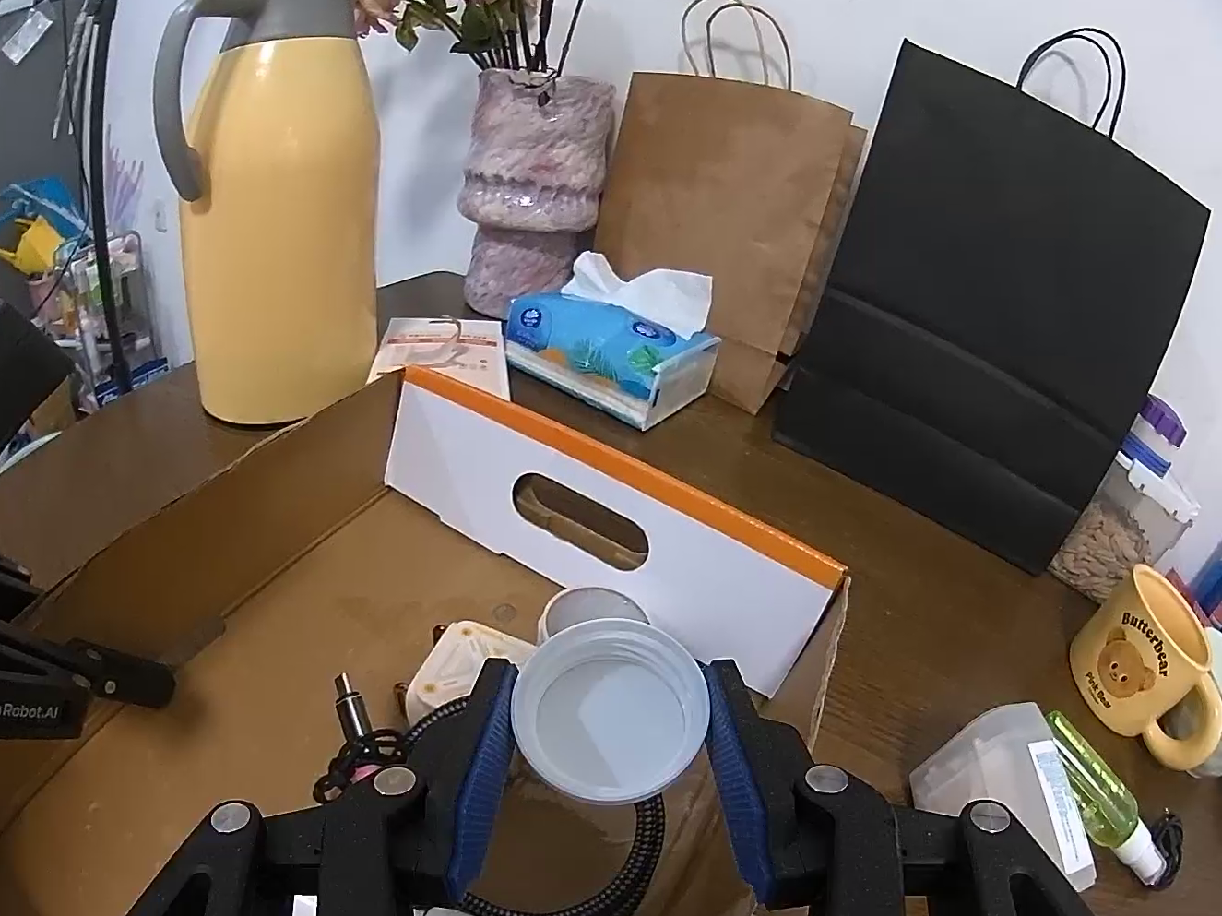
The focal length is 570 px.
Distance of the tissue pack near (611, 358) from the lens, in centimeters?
36.4 cm
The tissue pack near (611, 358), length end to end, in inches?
6.2 in
